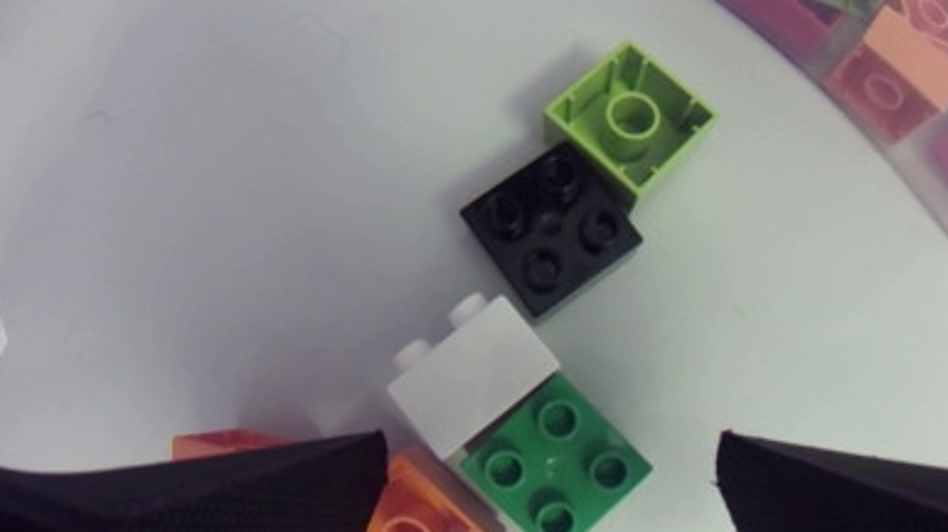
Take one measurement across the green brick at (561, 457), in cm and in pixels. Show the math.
Actual span ~ 3.1 cm
Edges: (505, 512), (602, 418)
Span in pixels = sqrt((602 - 505)**2 + (512 - 418)**2) = 135 px
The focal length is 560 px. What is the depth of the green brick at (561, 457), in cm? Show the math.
Depth = focal length * actual span / span in pixels = 560 * 3.1 / 135 = 12.9 cm
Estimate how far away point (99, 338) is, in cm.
14.0
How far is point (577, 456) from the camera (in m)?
0.121
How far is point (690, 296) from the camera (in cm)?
14.7
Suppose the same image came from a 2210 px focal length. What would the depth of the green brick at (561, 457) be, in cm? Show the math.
Depth = focal length * actual span / span in pixels = 2210 * 3.1 / 135 = 50.7 cm
